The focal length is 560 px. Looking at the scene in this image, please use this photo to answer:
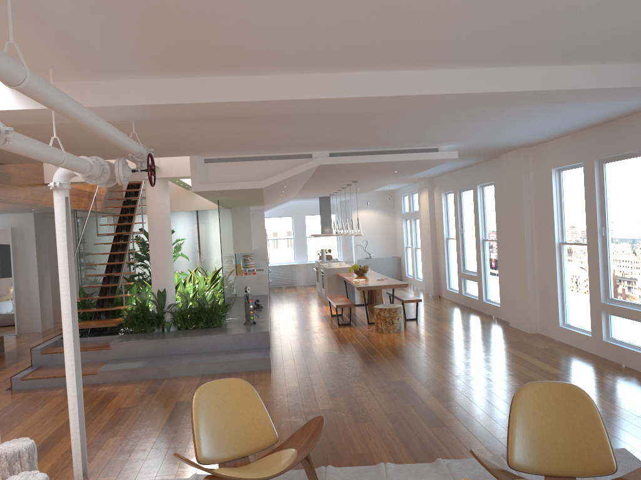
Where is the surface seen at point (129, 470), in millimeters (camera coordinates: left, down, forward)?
(1419, 1721, 4131)

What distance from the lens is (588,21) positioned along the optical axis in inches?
123

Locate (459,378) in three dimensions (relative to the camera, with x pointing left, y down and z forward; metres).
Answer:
(-1.51, 1.51, 6.04)

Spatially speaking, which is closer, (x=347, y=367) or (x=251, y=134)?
(x=251, y=134)

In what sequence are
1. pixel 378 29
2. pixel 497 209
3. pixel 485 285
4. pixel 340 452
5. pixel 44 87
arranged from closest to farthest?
pixel 44 87, pixel 378 29, pixel 340 452, pixel 497 209, pixel 485 285

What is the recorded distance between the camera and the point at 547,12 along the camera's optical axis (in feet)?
9.69

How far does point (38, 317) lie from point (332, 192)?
661 cm

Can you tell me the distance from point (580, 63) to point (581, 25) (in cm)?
90

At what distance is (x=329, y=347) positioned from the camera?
26.1 ft

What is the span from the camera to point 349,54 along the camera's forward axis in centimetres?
346

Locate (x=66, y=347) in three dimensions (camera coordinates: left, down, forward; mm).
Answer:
(1814, 772, 3967)

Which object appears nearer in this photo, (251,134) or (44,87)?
(44,87)

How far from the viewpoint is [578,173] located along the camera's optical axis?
7042 mm

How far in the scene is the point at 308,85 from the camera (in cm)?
386

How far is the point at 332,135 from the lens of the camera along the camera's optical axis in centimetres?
593

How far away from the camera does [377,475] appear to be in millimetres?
3805

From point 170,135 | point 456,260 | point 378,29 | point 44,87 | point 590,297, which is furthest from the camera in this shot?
point 456,260

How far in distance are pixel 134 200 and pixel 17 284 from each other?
9.40ft

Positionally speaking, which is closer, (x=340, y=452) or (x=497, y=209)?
(x=340, y=452)

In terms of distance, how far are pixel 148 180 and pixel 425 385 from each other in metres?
4.81

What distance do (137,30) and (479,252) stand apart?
838cm

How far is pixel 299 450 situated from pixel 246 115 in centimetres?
272

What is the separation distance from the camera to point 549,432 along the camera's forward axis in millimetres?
3148
